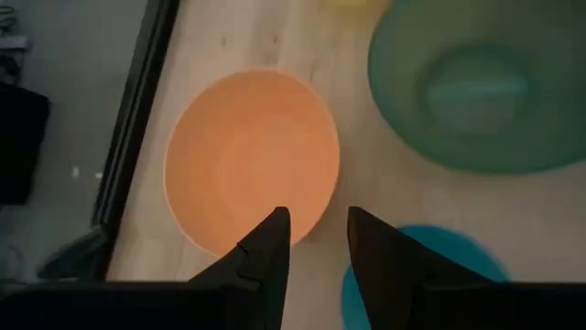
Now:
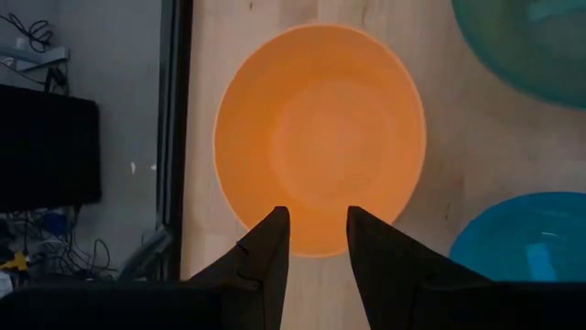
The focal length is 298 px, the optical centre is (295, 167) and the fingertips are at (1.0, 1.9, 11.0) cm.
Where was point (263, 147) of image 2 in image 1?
[212, 165]
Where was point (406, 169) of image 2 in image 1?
[321, 199]
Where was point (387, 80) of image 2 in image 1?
[320, 127]
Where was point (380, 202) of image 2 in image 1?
[297, 222]
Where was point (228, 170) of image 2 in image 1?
[176, 178]
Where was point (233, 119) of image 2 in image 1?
[187, 136]
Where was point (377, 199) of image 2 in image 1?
[296, 219]
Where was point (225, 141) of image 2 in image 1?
[177, 153]
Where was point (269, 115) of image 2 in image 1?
[222, 138]
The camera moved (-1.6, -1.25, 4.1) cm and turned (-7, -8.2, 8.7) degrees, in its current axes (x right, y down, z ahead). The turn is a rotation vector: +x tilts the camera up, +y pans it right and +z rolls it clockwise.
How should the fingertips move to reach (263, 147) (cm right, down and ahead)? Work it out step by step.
Match in image 1: (212, 165)
Lens distortion: small
With the camera's turn undone = (212, 165) rotated by (7, 8.2, -8.7) degrees = (254, 138)
Parallax in x = 254 − 263 = -9 px, too small to triangulate
Depth ≈ 28.7 cm
Right of the camera = (x − centre x) × depth ÷ focal length = (263 − 295) × 28.7 ÷ 298 = -3.1 cm
Down from the camera = (y − centre y) × depth ÷ focal length = (147 − 167) × 28.7 ÷ 298 = -1.9 cm
From the fingertips = (right, down, depth) − fingertips = (-3.1, -1.9, 28.7) − (1.0, 1.9, 11.0) = (-4.1, -3.8, 17.7) cm
Between the fingers? no
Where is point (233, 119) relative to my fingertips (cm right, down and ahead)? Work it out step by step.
Match in image 1: (187, 136)
Lens distortion: small
With the camera's turn undone = (187, 136) rotated by (7, 8.2, -8.7) degrees = (226, 114)
Parallax in x = 226 − 233 = -7 px, too small to triangulate
Depth ≈ 26.0 cm
Right of the camera = (x − centre x) × depth ÷ focal length = (233 − 295) × 26.0 ÷ 298 = -5.4 cm
Down from the camera = (y − centre y) × depth ÷ focal length = (119 − 167) × 26.0 ÷ 298 = -4.2 cm
From the fingertips = (right, down, depth) − fingertips = (-5.4, -4.2, 26.0) − (1.0, 1.9, 11.0) = (-6.4, -6.1, 15.0) cm
Between the fingers? no
